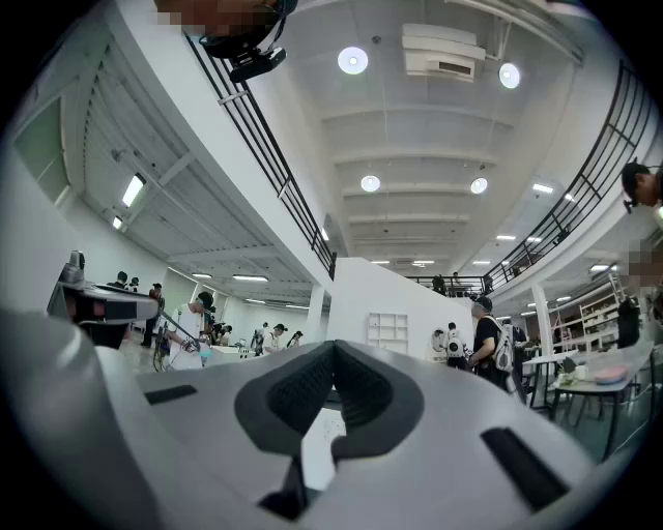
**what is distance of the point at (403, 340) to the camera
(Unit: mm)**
I'd estimate 3695 mm.

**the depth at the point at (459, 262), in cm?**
Depth: 783.5 cm.

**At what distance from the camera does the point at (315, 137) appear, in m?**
3.604 m.

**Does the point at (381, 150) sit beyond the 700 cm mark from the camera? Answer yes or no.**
No.

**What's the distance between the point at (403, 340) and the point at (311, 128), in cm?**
The distance is about 611.2 cm.

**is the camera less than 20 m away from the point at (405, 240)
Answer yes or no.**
Yes.

